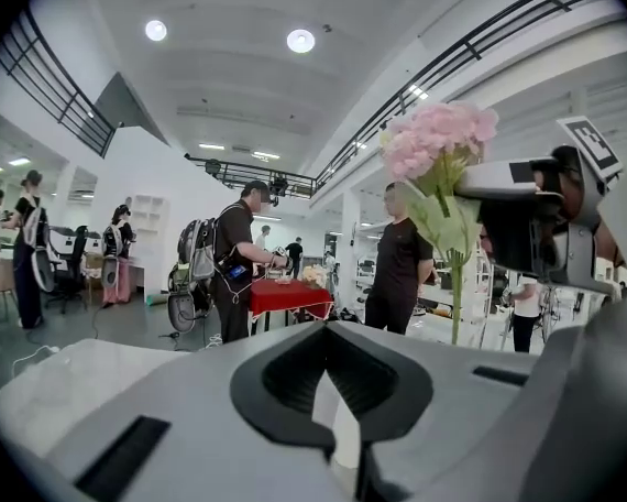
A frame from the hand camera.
Determine the additional camera distance of the spot at column 331, row 193 over the spot at column 172, row 211. Reply in plain English.

With the spot at column 172, row 211 set to zero depth, the spot at column 331, row 193 sits at 1.11 m.

Which of the two, the spot at column 231, row 124 or the spot at column 411, row 331, is further from the camera? Reply in plain English.

When the spot at column 231, row 124 and the spot at column 411, row 331 are compared by camera distance, the farther is the spot at column 231, row 124.

Of the spot at column 289, row 211 and the spot at column 422, row 316, which has the smaller depth? Reply in plain English.

From the camera's viewpoint, the closer of the spot at column 289, row 211 and the spot at column 422, row 316 is the spot at column 422, row 316.

Estimate the camera's range to the spot at column 305, row 132. Reply in plain English.

The spot at column 305, row 132 is at a depth of 5.76 m.

I want to know how far the spot at column 231, row 124 is from the spot at column 422, row 316. Reply in plain English.

Going straight from the spot at column 231, row 124 to the spot at column 422, row 316 covers 8.15 m.

Give an estimate of the distance between the spot at column 331, row 193 and the spot at column 411, row 331. Reply in plain English.

The spot at column 331, row 193 and the spot at column 411, row 331 sit about 3.26 m from each other.

